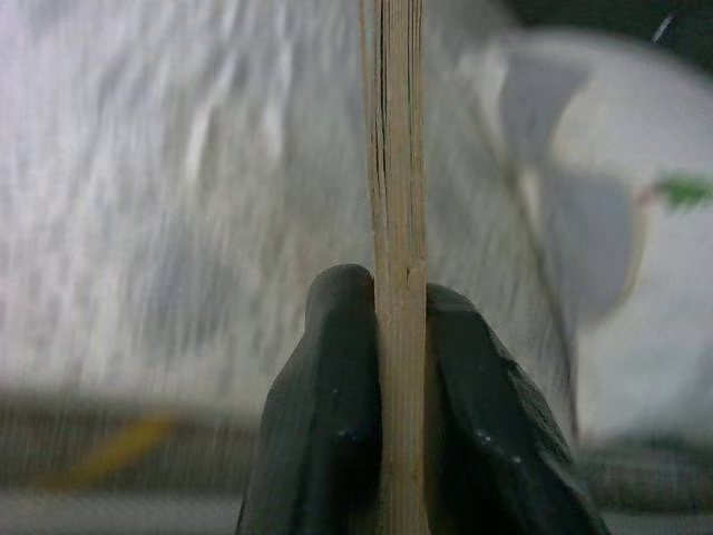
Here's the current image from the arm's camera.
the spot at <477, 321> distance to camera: 7.5 centimetres.
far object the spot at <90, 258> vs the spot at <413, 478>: The spot at <90, 258>.
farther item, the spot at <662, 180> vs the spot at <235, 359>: The spot at <662, 180>.
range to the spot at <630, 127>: 43.2 centimetres.
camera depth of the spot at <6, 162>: 27.4 centimetres.
